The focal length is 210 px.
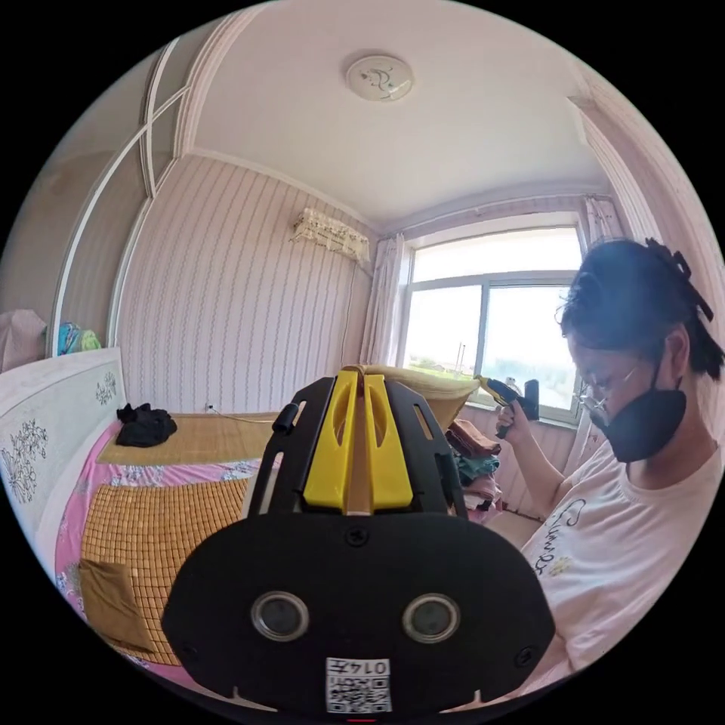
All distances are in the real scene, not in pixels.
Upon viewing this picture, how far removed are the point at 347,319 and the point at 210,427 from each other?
1.660 m

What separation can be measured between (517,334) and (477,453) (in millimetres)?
1209

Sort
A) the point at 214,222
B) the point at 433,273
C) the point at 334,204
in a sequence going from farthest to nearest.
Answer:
the point at 433,273 → the point at 334,204 → the point at 214,222

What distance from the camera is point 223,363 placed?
149.3 cm

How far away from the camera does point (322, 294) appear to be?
6.542 ft

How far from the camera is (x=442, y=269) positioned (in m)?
2.122

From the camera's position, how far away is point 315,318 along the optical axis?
6.536 feet

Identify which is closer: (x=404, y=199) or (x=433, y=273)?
(x=404, y=199)

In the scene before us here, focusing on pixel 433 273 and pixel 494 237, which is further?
pixel 433 273

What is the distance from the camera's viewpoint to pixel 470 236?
1793 mm

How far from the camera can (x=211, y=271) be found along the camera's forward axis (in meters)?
1.281

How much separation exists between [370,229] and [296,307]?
1.349m

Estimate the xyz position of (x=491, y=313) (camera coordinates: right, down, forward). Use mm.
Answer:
(1169, -537, 1745)

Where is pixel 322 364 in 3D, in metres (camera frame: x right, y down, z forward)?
(-0.445, -0.064, 2.155)

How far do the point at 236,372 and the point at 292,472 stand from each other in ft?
6.048

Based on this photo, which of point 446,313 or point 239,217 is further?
point 446,313

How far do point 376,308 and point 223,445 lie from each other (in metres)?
1.943

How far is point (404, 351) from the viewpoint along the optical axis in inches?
95.41

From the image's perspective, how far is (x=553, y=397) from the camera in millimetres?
1310

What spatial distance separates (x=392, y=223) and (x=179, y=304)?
93.18 inches

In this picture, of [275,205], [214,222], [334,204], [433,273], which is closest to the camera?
[214,222]

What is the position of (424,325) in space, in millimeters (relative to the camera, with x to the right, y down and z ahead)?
(654, -498, 2288)

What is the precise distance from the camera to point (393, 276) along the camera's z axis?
2143 mm
